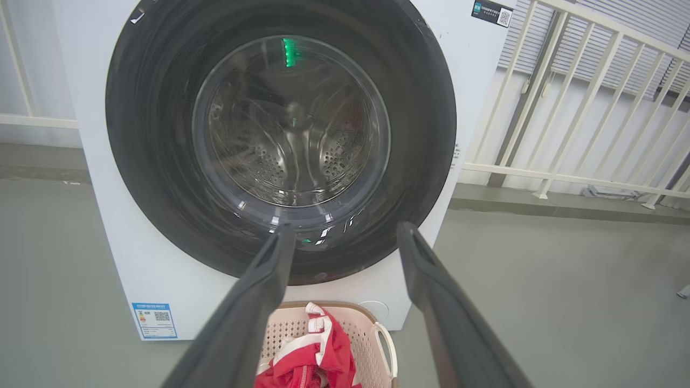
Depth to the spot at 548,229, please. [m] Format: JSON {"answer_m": 1.479}
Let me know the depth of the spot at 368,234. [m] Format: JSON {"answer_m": 0.478}
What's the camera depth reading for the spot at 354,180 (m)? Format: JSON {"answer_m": 0.479}
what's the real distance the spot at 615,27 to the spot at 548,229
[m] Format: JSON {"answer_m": 1.068}
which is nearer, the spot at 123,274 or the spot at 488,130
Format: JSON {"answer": "spot at 123,274"}
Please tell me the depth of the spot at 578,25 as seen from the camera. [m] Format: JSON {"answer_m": 1.197}
